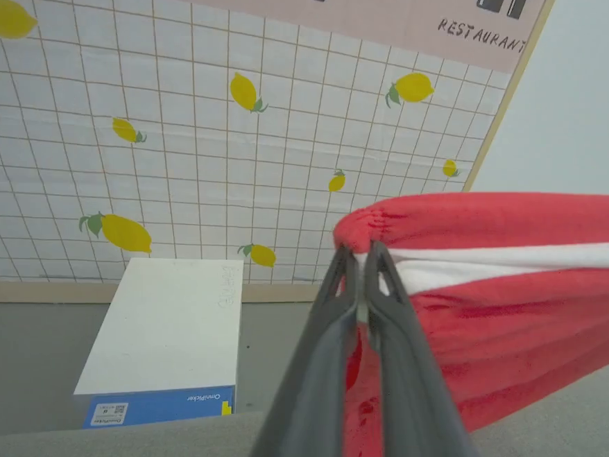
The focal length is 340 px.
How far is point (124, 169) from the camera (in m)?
0.57
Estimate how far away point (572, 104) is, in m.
0.71
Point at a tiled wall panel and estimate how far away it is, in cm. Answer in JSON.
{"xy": [184, 164], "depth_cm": 58.4}
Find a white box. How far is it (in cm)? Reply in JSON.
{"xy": [163, 332], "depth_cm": 56.6}
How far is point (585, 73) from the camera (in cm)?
67.0
